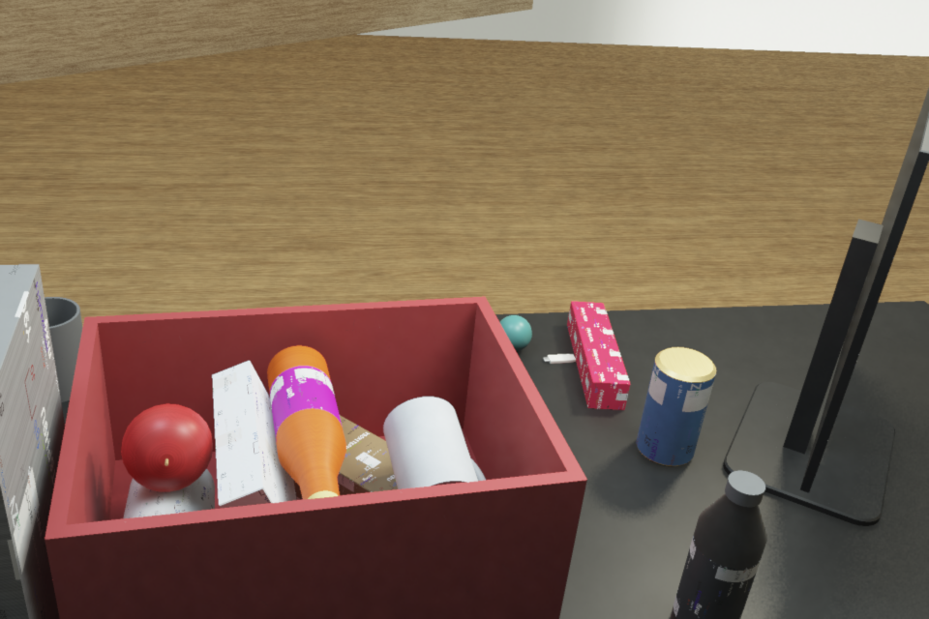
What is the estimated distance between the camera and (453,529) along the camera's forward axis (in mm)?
719

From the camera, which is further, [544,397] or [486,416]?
[544,397]

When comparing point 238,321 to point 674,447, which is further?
point 674,447

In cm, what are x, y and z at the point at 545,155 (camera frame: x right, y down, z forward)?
(32.2, -61.6, 364.1)

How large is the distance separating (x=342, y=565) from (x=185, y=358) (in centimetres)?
31.0

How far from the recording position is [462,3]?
557.6 cm

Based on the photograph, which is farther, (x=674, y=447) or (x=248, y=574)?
(x=674, y=447)

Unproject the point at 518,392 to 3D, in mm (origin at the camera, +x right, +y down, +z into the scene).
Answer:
(50, 77, 848)

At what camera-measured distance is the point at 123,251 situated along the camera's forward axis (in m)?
2.625

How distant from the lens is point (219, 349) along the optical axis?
91.4 cm

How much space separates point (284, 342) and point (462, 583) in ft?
1.042

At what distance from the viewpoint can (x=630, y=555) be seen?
35.38 inches

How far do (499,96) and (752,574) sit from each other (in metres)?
3.729

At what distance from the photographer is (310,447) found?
0.773 metres

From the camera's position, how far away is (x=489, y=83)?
4.454 m

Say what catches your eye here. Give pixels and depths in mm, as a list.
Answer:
- can (675,406): 981 mm
- bottle (306,421): 793 mm

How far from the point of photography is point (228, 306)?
2415 mm

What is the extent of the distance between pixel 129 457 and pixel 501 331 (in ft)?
1.211
